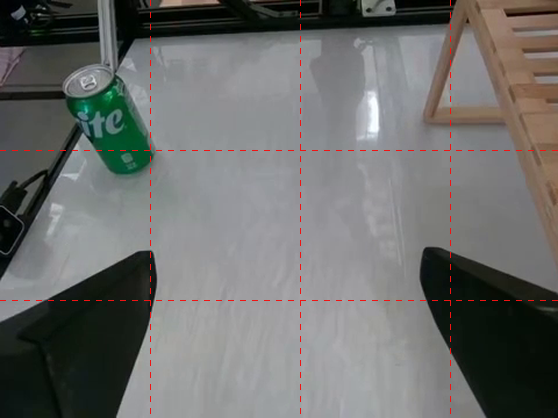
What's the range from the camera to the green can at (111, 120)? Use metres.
0.401 m
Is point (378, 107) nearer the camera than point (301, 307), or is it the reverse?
Point (301, 307)
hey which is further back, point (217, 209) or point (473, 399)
Point (217, 209)
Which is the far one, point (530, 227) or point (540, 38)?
Point (530, 227)
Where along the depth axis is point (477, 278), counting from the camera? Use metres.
0.088 m
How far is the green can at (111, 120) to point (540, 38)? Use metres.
0.393 m
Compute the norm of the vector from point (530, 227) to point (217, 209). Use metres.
0.325 m
